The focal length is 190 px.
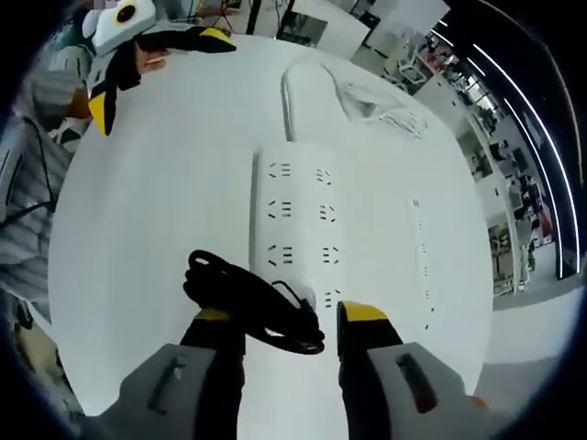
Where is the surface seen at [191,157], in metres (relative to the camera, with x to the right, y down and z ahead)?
(-0.126, -0.079, 0.211)

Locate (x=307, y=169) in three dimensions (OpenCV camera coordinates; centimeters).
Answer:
(1.8, -5.9, 21.8)

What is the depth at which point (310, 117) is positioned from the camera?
0.29 metres

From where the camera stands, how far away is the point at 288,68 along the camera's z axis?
1.073 feet

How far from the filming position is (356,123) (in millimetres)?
326

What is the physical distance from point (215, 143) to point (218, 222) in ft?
0.35

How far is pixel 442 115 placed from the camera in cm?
155.0

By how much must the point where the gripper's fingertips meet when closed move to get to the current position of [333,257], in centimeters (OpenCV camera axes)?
(3.3, -1.6, 7.3)

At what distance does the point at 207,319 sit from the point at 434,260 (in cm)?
38.0

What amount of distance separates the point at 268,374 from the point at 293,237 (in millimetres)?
160

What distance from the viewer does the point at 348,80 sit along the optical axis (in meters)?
0.39

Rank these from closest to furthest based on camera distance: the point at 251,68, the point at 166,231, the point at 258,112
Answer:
the point at 166,231
the point at 258,112
the point at 251,68

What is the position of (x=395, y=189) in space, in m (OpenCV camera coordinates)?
(0.183, -0.055, 0.305)

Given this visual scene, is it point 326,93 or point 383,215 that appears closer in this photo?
point 383,215

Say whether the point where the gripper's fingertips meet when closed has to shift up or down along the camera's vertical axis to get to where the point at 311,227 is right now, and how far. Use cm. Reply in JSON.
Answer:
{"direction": "up", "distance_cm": 4.8}

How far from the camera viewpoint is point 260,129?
0.830ft

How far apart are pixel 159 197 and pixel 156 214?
2.0cm

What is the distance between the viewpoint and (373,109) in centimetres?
32.4

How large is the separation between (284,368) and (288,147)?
26.0 centimetres

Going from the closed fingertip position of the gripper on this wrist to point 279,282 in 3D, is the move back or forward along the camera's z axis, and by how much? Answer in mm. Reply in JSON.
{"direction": "forward", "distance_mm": 46}

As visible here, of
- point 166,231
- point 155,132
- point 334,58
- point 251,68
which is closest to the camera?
point 166,231

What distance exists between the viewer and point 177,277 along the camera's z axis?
0.17 meters

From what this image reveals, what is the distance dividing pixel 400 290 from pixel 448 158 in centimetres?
52.8

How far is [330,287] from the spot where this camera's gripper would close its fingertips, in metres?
0.07

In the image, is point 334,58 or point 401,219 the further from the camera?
point 334,58

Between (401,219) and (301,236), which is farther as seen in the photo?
(401,219)

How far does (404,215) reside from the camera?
0.29 metres
